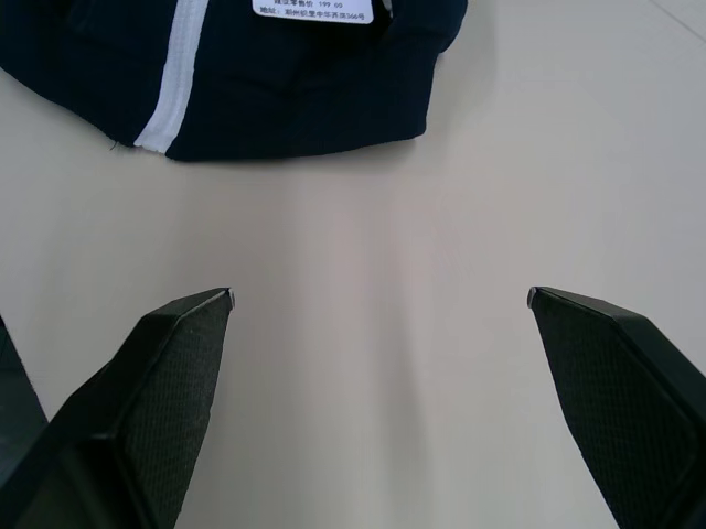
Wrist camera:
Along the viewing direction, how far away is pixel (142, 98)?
~20.6 cm.
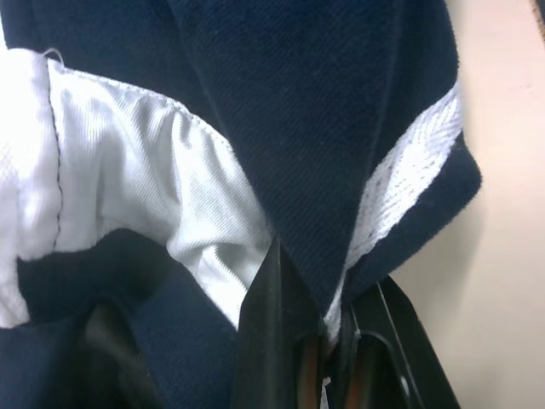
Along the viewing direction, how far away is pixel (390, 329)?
~6.0 cm.
